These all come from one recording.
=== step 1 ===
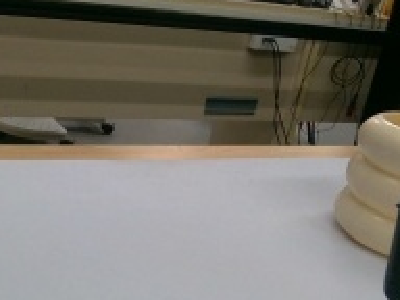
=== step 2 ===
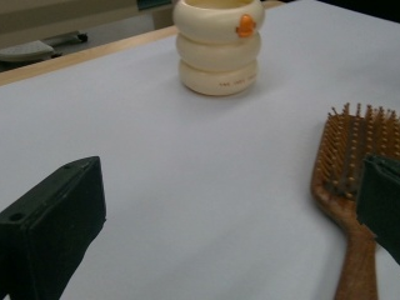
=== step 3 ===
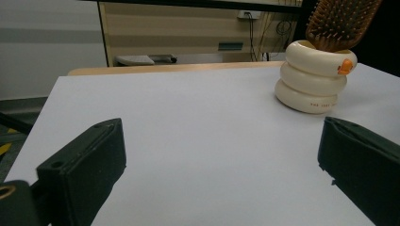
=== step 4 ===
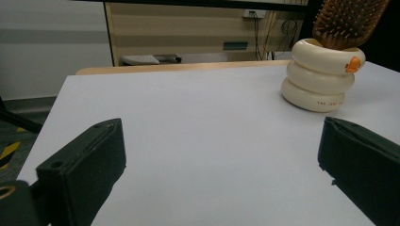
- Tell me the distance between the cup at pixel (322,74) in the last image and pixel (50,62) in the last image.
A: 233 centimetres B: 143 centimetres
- B
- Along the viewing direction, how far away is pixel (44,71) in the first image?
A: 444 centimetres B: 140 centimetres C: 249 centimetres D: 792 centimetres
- B
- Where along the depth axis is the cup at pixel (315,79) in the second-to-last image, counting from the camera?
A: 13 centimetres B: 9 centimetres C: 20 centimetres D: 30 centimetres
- D
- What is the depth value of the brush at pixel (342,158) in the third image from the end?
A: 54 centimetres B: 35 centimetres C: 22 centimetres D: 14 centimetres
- C
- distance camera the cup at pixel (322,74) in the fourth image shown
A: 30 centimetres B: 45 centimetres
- A
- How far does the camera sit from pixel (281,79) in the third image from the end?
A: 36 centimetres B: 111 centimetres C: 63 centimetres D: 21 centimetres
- A
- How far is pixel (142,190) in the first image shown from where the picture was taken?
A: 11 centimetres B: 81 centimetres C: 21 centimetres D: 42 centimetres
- D
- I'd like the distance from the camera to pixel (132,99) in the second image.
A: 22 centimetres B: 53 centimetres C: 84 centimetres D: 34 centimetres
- D
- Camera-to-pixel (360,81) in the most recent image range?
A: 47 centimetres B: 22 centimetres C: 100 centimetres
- A
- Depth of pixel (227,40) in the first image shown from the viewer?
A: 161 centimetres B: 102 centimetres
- A
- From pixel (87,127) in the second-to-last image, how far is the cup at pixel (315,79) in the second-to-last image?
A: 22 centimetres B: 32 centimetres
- B
